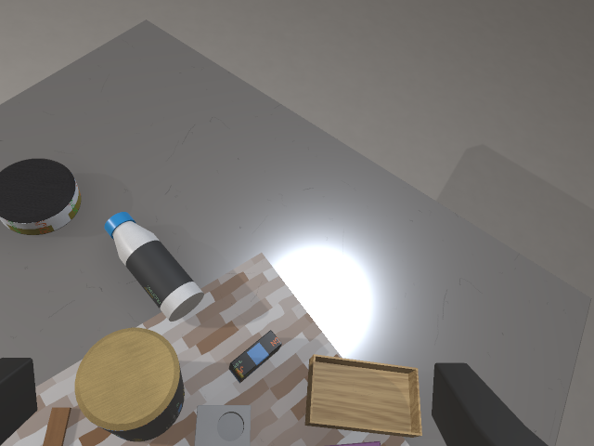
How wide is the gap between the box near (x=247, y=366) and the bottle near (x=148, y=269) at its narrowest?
~7 cm
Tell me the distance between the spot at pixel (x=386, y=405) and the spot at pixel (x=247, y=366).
~15 cm
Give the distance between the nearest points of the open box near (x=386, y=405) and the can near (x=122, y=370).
~12 cm
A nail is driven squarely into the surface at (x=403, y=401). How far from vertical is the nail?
~0°
